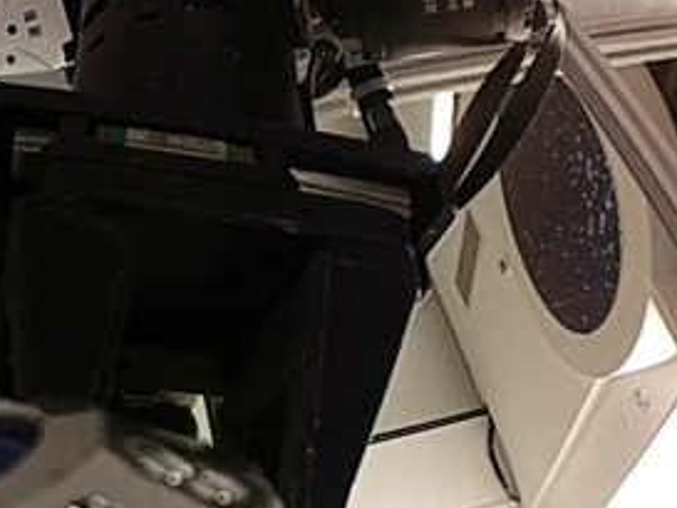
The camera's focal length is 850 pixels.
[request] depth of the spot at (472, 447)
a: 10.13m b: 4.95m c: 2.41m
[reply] b: 4.95m
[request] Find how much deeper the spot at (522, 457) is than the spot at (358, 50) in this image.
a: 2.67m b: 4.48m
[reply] b: 4.48m
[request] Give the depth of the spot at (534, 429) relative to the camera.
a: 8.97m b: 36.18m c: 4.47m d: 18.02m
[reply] c: 4.47m
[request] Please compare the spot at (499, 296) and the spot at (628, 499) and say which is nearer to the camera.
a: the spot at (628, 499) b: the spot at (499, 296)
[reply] a: the spot at (628, 499)
